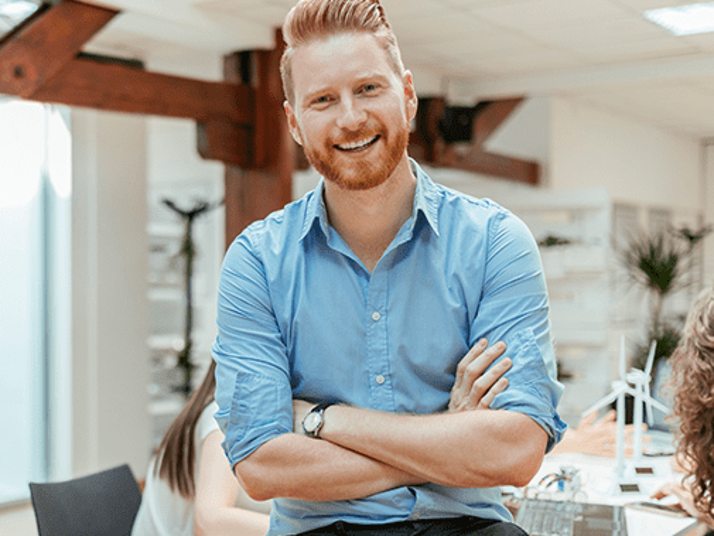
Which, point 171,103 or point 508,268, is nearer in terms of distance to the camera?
point 508,268

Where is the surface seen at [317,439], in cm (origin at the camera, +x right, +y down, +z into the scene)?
(-6, 26, 144)

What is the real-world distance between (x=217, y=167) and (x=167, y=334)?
142 centimetres

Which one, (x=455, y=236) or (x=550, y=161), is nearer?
(x=455, y=236)

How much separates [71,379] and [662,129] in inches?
260

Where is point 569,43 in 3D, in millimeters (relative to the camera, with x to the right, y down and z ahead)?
(1278, -1355, 5655)

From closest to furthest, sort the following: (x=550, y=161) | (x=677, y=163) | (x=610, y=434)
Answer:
(x=610, y=434)
(x=550, y=161)
(x=677, y=163)

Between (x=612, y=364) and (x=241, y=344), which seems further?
(x=612, y=364)

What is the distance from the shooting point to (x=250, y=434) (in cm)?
145

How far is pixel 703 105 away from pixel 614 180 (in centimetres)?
102

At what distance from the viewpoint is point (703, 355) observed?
2151mm

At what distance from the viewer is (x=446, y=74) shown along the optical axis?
6.61 m

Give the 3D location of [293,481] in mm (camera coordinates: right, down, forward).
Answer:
(-97, 326, 1429)

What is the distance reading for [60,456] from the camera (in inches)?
214

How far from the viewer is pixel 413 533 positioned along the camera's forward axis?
1.38 m

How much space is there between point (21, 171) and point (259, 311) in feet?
14.0

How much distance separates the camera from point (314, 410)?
1.47 m

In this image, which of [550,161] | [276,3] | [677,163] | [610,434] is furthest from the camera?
[677,163]

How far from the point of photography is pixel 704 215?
10321mm

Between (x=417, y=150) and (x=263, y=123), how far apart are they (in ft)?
5.57

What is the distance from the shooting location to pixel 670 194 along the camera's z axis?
31.5 ft

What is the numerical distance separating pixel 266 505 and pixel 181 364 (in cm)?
425

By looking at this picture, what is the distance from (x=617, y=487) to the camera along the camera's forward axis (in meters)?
2.86
